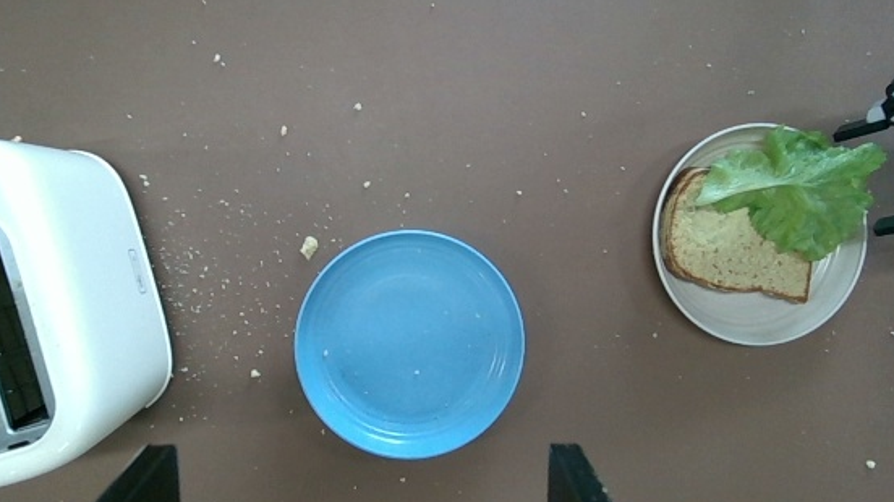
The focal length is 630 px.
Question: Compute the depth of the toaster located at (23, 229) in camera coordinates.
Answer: Approximately 38.9cm.

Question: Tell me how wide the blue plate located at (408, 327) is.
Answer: About 19.7cm, judging by the image.

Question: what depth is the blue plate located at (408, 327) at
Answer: Around 55.7cm.

